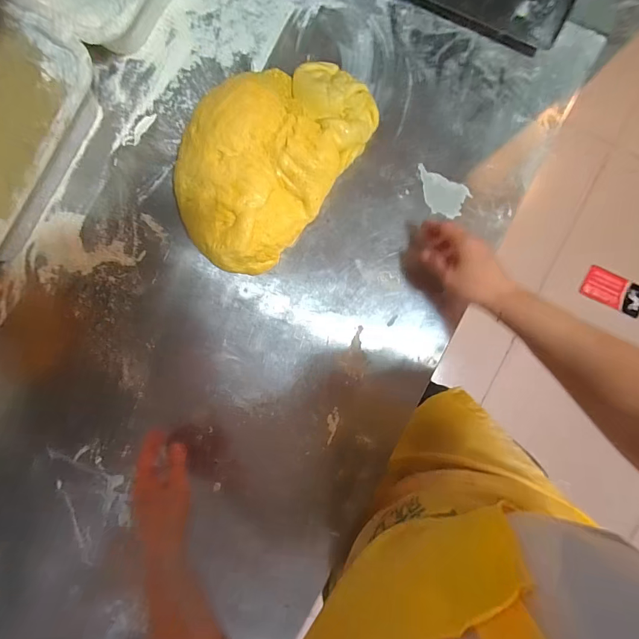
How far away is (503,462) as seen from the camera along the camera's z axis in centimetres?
52.9

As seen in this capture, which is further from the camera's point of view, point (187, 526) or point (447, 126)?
point (447, 126)

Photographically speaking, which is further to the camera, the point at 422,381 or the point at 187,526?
the point at 422,381

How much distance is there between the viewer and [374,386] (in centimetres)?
51.6

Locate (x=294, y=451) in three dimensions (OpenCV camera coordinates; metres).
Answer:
(-0.035, 0.184, 0.516)

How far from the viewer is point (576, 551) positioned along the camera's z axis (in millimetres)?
192

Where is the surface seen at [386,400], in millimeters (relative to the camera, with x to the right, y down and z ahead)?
(93, 112, 514)

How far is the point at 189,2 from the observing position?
529 mm

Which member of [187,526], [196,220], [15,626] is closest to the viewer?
[187,526]

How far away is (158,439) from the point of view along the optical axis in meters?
0.470

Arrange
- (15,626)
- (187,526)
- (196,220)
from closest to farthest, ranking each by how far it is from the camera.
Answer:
1. (187,526)
2. (196,220)
3. (15,626)

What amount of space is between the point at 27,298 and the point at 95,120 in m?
0.272

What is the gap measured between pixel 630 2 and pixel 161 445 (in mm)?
800

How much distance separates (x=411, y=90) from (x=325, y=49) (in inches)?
5.32

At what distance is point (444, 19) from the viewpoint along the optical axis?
1.708ft

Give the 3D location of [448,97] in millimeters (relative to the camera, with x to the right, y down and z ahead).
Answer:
(180, -310, 520)

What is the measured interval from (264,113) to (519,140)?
1.148 ft

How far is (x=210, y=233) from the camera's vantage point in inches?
18.74

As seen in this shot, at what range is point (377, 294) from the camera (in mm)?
518

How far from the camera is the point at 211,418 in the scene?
0.520 metres

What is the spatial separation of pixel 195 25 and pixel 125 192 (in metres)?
0.259

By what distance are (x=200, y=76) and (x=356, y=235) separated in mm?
319
